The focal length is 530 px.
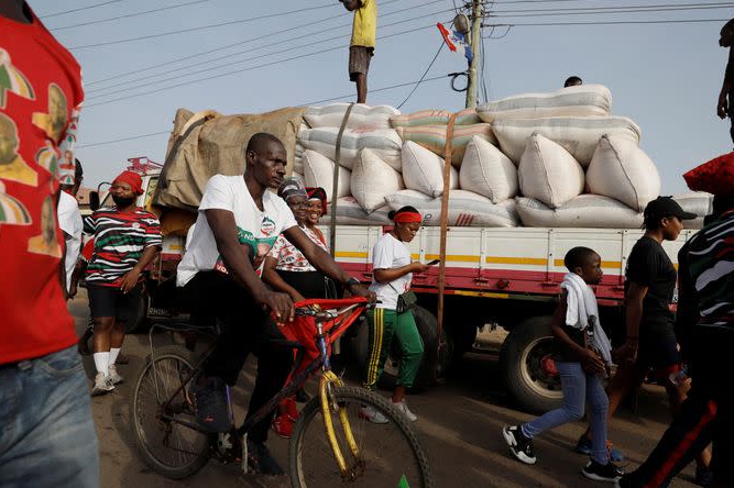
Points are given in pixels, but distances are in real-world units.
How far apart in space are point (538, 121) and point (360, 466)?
3.58 m

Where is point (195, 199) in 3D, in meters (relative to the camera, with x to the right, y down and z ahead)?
(-1.91, -0.49, 5.96)

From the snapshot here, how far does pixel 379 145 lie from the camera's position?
535 centimetres

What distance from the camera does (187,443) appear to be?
291 centimetres

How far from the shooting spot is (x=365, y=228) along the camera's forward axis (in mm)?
5253

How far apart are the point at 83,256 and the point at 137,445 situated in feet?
9.04

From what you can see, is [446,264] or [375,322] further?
[446,264]

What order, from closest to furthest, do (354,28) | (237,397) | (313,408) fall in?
(313,408), (237,397), (354,28)

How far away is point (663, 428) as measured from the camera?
419 centimetres

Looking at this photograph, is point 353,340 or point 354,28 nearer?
point 353,340

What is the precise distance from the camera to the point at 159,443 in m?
3.05

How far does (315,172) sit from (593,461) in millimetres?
3704

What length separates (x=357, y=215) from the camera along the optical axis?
5.36 meters

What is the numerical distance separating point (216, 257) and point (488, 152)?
3.05 m

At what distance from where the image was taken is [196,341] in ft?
9.63

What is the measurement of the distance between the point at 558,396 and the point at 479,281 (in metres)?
1.15

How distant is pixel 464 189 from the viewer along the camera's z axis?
16.5 ft

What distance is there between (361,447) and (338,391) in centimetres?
25

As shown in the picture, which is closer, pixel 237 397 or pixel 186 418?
pixel 186 418

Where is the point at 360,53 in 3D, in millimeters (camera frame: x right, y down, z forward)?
(-87, -2596, 7306)

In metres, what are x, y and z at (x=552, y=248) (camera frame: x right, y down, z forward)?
(1.56, 0.04, 4.43)

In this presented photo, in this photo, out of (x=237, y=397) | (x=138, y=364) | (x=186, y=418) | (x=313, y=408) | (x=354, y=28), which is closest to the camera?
(x=313, y=408)

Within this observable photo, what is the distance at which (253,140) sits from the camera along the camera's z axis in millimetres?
2788
